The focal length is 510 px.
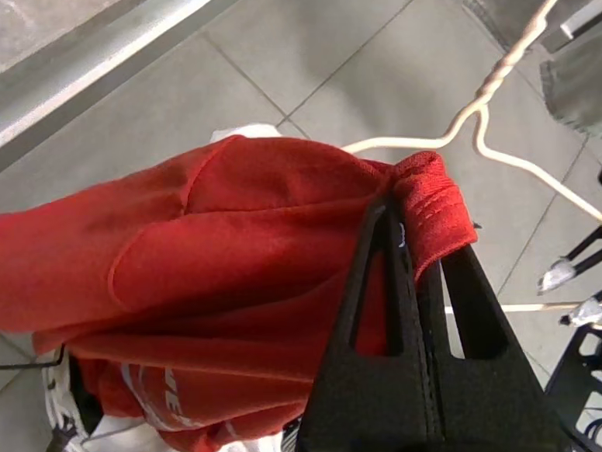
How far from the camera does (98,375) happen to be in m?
0.540

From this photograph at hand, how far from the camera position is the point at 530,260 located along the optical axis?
1.275m

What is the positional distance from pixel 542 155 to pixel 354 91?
0.625 metres

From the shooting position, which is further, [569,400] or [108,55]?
[108,55]

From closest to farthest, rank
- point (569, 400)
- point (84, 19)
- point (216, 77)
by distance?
1. point (569, 400)
2. point (84, 19)
3. point (216, 77)

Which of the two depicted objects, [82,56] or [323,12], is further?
[323,12]

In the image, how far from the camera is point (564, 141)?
1496 millimetres

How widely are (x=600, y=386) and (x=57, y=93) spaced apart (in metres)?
0.983

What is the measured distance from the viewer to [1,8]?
29.20 inches

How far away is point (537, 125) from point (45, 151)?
1.309 meters

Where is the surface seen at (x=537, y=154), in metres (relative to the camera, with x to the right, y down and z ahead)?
(0.711, -0.215, 1.437)

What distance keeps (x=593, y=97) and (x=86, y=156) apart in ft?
3.001

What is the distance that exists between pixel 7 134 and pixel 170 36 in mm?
405

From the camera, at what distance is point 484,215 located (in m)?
1.284

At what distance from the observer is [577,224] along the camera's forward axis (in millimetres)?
1376

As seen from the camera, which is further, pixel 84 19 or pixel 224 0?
pixel 224 0

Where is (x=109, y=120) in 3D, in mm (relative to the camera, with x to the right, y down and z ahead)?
(-390, -216, 1080)

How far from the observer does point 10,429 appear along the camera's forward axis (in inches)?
32.32

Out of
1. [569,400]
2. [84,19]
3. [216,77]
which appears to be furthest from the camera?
[216,77]

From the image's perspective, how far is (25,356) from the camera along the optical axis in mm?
866

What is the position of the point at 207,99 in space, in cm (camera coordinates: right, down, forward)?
(-21.1, -28.9, 117.5)

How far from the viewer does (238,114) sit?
118.1 centimetres

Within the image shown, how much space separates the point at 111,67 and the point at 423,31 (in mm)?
874
